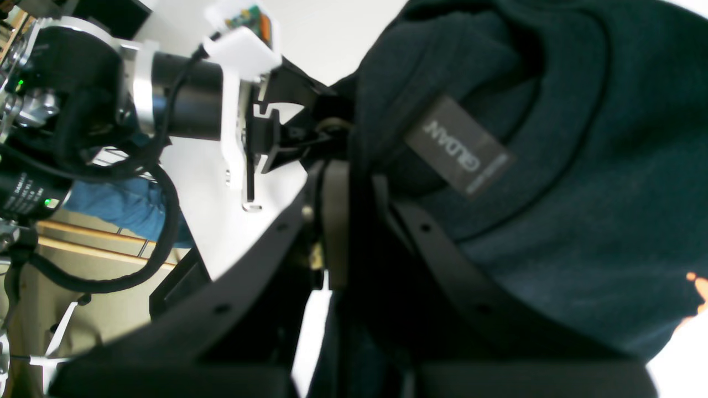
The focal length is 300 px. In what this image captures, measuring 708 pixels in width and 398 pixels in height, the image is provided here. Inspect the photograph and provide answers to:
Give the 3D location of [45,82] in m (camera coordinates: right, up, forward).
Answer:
(-0.169, 0.064, 0.162)

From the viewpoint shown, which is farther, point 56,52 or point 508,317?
point 56,52

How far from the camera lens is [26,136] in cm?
17.5

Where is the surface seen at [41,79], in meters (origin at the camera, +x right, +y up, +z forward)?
(-0.171, 0.066, 0.162)

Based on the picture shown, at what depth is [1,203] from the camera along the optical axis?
184 mm

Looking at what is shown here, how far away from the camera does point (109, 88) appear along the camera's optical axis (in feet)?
0.599

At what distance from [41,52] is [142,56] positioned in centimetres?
4.9

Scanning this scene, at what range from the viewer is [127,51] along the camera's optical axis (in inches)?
7.76

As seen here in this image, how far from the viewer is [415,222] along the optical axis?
0.283 feet

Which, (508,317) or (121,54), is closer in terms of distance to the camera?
(508,317)

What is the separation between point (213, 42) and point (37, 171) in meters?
0.140

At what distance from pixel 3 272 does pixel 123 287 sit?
7.2 centimetres

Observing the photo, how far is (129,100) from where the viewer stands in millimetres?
196

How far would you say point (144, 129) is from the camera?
8.16 inches

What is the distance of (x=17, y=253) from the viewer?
0.674 feet
